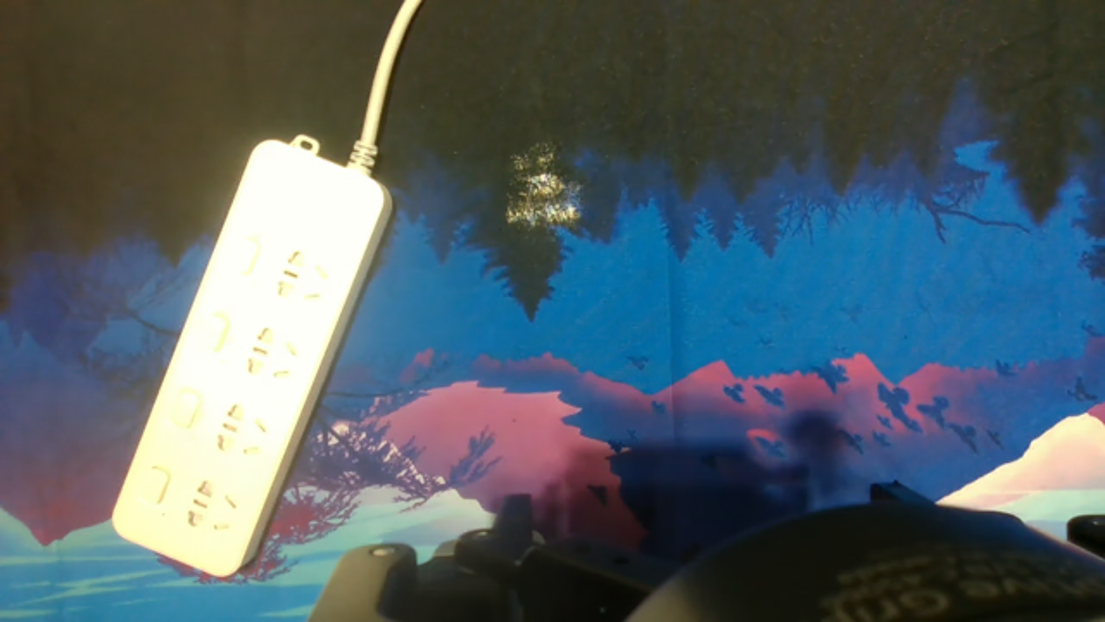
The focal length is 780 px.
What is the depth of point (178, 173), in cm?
42.5
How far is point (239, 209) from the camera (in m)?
0.399
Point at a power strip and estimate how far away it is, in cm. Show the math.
Position in the image: (270, 313)
Edges: (174, 558), (329, 162)
Span in the image = √((329 − 174)² + (558 − 162)²) = 425 px
True span ≈ 21.7 cm
Depth = focal length × true span ÷ span in the image = 780 × 21.7 ÷ 425 = 39.8 cm
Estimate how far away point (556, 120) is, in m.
0.425
